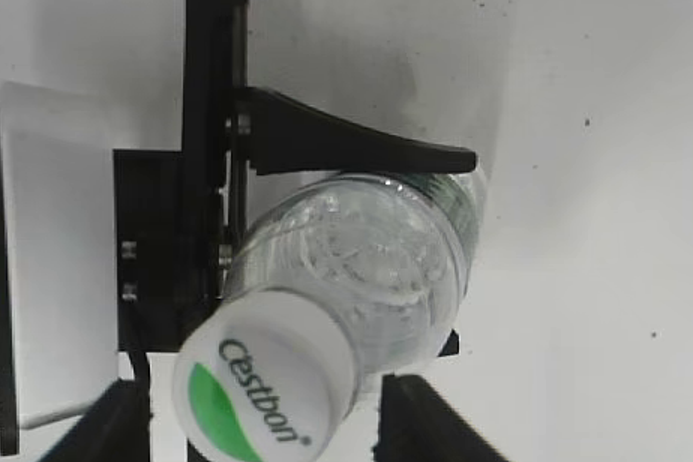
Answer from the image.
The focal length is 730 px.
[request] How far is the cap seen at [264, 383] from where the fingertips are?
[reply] Around 8 mm to the cap seen at [264, 383].
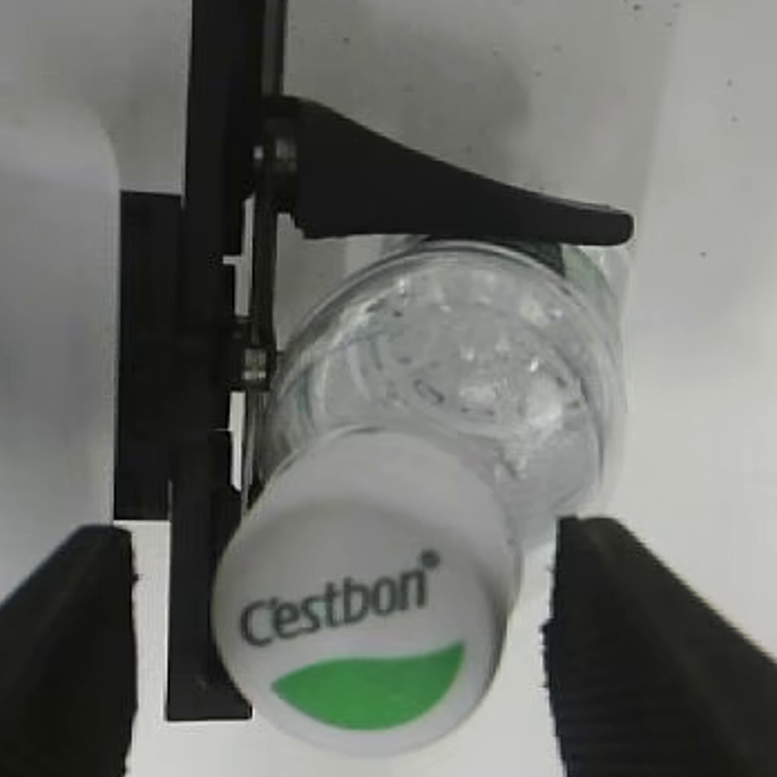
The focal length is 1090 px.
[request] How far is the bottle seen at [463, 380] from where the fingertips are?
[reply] Around 51 mm to the bottle seen at [463, 380].
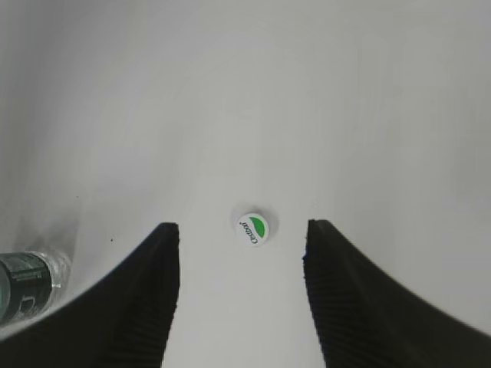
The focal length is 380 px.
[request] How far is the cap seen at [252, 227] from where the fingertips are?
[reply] Around 219 mm to the cap seen at [252, 227].
